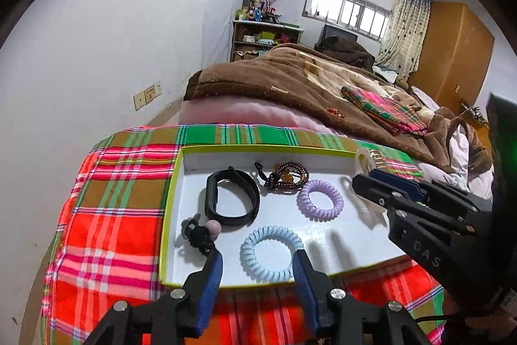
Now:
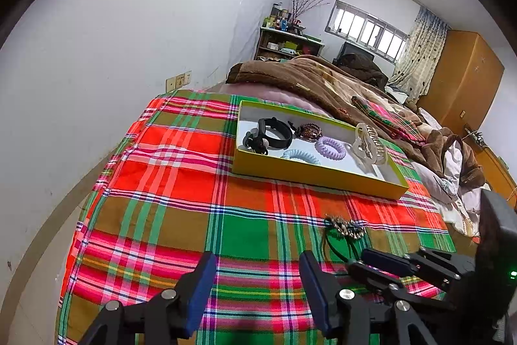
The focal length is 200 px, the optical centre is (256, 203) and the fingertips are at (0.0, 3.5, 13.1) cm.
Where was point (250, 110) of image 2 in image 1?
[197, 158]
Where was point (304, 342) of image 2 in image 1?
out of view
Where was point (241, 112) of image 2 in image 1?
[185, 164]
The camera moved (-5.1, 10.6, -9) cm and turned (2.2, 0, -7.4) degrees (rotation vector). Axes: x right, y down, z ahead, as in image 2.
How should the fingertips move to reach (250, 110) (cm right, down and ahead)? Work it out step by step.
Same point in image 1: (197, 158)
Lens distortion: too large to triangulate
Estimated depth: about 31.0 cm
Right of the camera: about -1.0 cm
Down from the camera: about -15.6 cm
From the fingertips = (right, down, depth) - fingertips = (-1.0, -15.6, 31.0) - (0.0, 3.5, 13.1) = (-1.0, -19.1, 17.9) cm
Between the fingers? no
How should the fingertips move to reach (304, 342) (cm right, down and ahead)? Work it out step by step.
Same point in image 1: out of view, so can't triangulate
Estimated depth: about 12.8 cm
Right of the camera: about 3.8 cm
Down from the camera: about 11.0 cm
From the fingertips = (right, down, depth) - fingertips = (3.8, 11.0, 12.8) - (0.0, 3.5, 13.1) = (3.8, 7.5, -0.3) cm
Between the fingers? no
